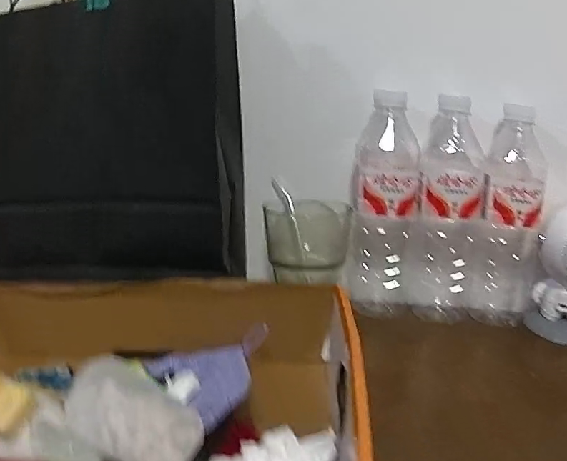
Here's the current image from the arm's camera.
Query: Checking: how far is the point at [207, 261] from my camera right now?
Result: 47.3 centimetres
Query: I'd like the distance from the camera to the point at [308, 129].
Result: 55.5 centimetres
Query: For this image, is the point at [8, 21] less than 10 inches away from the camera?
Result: no
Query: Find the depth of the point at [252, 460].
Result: 25.6 centimetres
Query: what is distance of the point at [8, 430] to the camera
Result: 25.8 centimetres
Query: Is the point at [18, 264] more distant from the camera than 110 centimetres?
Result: no
